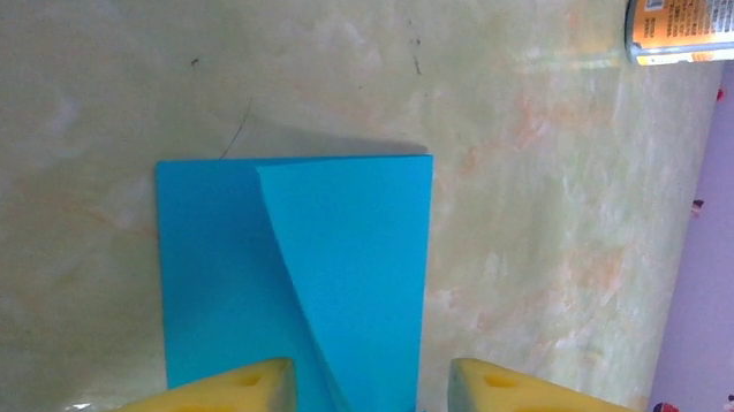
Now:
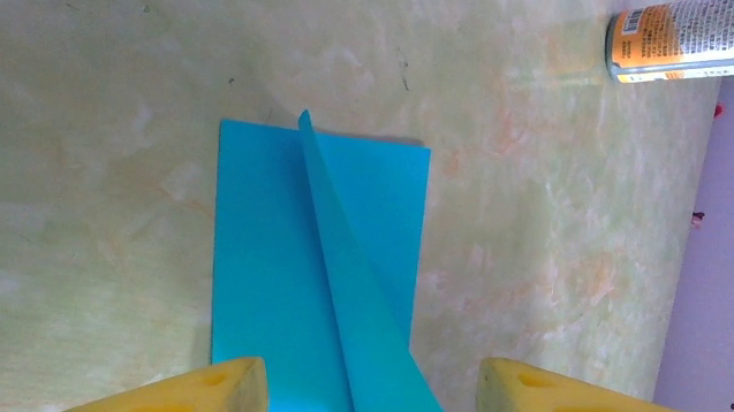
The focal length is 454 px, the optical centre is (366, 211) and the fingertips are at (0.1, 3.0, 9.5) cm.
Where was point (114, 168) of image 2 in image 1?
[22, 189]
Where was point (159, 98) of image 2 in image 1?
[89, 88]
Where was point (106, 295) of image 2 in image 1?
[23, 370]
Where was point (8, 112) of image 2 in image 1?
out of view
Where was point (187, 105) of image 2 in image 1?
[131, 97]
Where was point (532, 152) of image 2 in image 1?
[551, 144]
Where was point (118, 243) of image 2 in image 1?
[34, 295]
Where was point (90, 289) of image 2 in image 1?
[1, 361]
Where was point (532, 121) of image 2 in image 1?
[552, 109]
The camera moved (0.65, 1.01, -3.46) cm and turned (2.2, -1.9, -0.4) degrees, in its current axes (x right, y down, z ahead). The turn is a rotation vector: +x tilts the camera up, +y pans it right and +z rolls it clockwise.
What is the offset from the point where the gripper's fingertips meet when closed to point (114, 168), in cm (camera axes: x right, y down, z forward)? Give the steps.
In image 1: (22, 189)
Lens distortion: small
Without the rotation = (22, 189) rotated by (-2.2, 1.9, 0.4) degrees = (46, 204)
Disparity in x = 46 − 114 = -68 px
Pixels from centre = 46 − 366 = -320 px
Depth = (focal length × move right − pixels from centre × move ahead) ÷ disparity = (454 × 0.65 − (-320) × (-3.46)) ÷ (-68) = (295.1 − 1107.2) ÷ (-68) = -812.1 ÷ (-68) = 11.9 cm
Right of the camera = (x − centre x) × depth ÷ focal length = (114 − 366) × 11.9 ÷ 454 = -6.6 cm
Down from the camera = (y − centre y) × depth ÷ focal length = (168 − 211) × 11.9 ÷ 454 = -1.1 cm
From the fingertips = (right, down, depth) − fingertips = (-6.6, -1.1, 11.9) − (0.1, 3.0, 9.5) = (-6.7, -4.1, 2.4) cm
Between the fingers? no
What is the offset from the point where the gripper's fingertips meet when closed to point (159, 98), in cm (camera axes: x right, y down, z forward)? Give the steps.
In image 1: (89, 88)
Lens distortion: small
Without the rotation = (89, 88) rotated by (-2.2, 1.9, 0.4) degrees = (113, 107)
Disparity in x = 113 − 159 = -46 px
Pixels from centre = 113 − 366 = -253 px
Depth = (focal length × move right − pixels from centre × move ahead) ÷ disparity = (454 × 0.65 − (-253) × (-3.46)) ÷ (-46) = (295.1 − 875.38) ÷ (-46) = -580.28 ÷ (-46) = 12.6 cm
Right of the camera = (x − centre x) × depth ÷ focal length = (159 − 366) × 12.6 ÷ 454 = -5.7 cm
Down from the camera = (y − centre y) × depth ÷ focal length = (98 − 211) × 12.6 ÷ 454 = -3.1 cm
From the fingertips = (right, down, depth) − fingertips = (-5.7, -3.1, 12.6) − (0.1, 3.0, 9.5) = (-5.8, -6.1, 3.1) cm
Between the fingers? no
